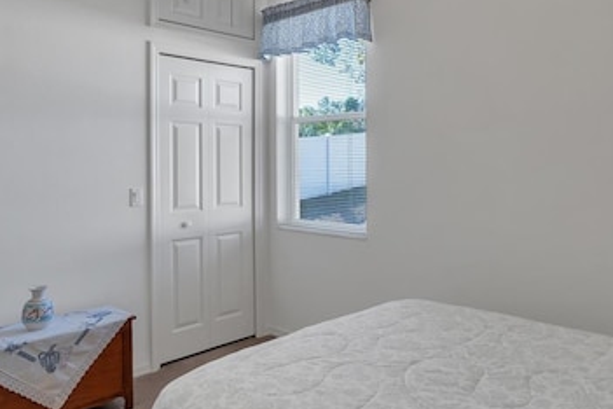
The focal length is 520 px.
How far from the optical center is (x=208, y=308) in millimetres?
3666

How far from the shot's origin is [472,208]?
256 cm

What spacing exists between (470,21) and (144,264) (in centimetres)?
234

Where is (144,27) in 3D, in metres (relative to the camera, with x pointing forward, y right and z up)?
(3.24, -0.93, 1.05)

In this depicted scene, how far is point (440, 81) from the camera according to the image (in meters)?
2.65

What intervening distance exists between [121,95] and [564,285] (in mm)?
2596

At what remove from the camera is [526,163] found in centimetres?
230

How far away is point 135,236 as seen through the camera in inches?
131

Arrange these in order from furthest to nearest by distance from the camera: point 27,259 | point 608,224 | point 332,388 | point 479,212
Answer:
1. point 27,259
2. point 479,212
3. point 608,224
4. point 332,388

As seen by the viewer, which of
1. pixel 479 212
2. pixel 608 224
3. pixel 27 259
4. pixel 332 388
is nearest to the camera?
pixel 332 388

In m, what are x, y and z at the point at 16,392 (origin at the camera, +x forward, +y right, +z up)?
(2.62, -1.22, -0.80)

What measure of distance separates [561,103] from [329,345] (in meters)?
1.44

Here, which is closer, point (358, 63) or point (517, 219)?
point (517, 219)

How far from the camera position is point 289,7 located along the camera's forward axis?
3.37 meters

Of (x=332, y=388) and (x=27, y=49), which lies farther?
(x=27, y=49)

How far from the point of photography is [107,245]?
10.6 feet

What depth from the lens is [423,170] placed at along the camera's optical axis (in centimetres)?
278

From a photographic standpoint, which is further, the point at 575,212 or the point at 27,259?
the point at 27,259

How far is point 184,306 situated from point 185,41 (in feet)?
5.47

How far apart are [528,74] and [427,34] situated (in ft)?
2.16

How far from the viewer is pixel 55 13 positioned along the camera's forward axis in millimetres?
2945

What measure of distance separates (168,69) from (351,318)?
2054 mm

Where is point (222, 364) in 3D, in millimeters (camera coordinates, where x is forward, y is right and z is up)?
(1680, -233, -472)
